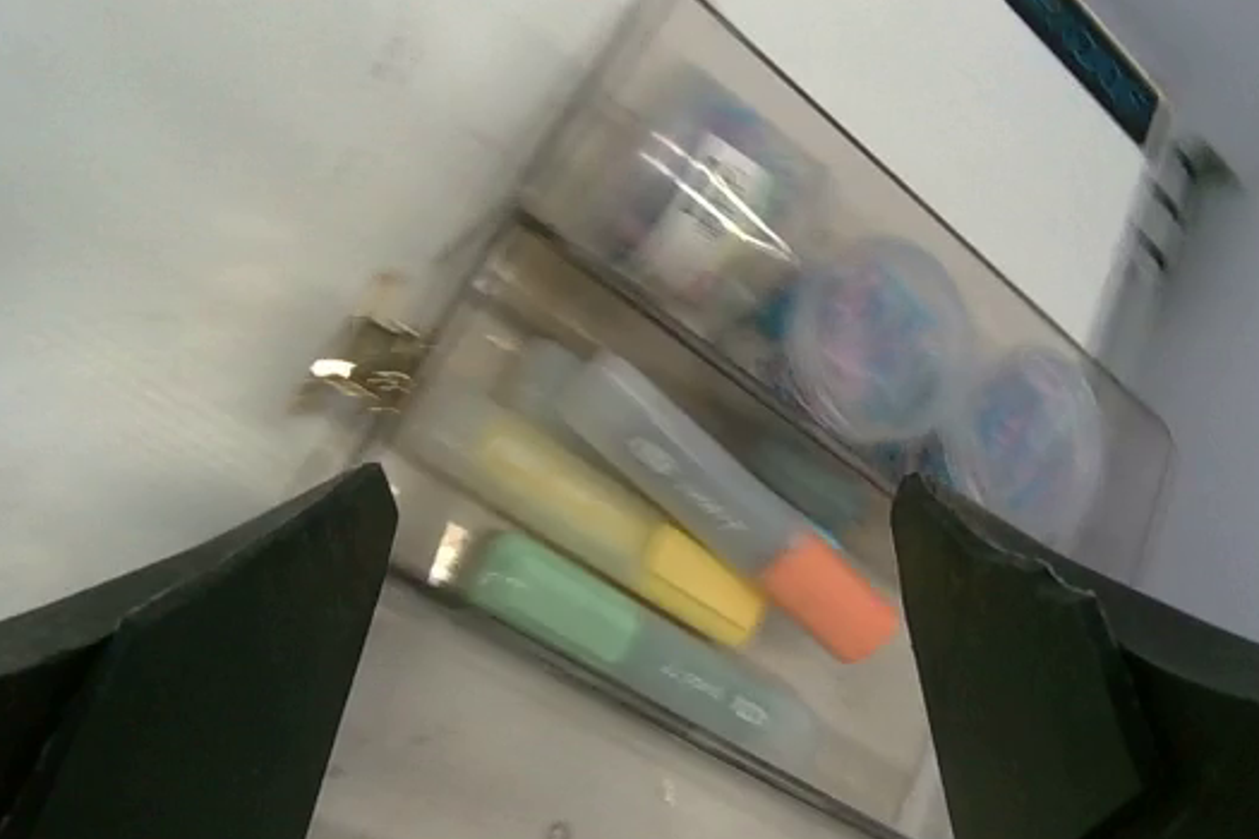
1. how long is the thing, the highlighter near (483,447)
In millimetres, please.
Approximately 111 mm.
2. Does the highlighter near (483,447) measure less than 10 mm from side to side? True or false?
False.
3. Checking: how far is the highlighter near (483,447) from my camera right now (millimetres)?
Approximately 248 mm.
